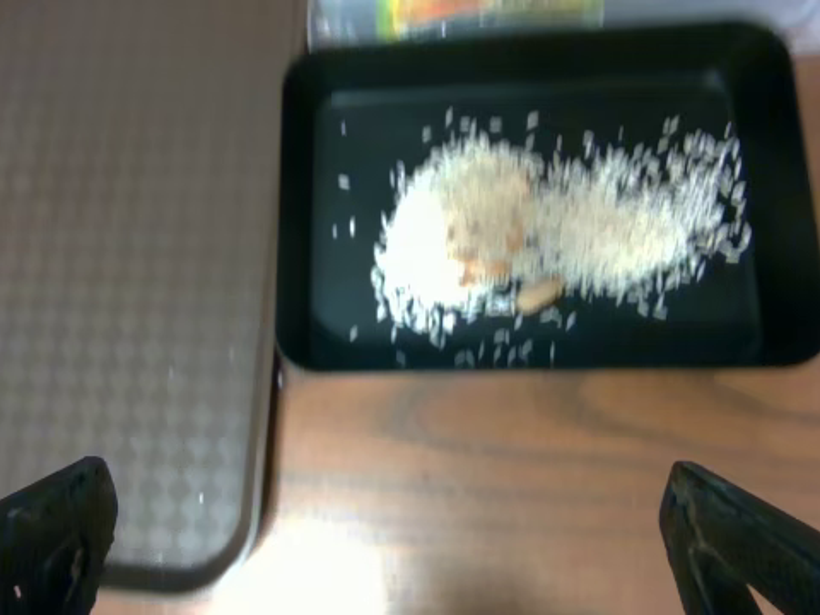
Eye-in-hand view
The estimated width of the black tray near (612, 79) is 18.3 cm.
The actual length of the black tray near (612, 79) is close to 27.4 cm.
The range from the camera to the black tray near (612, 79) is 32.8 cm.
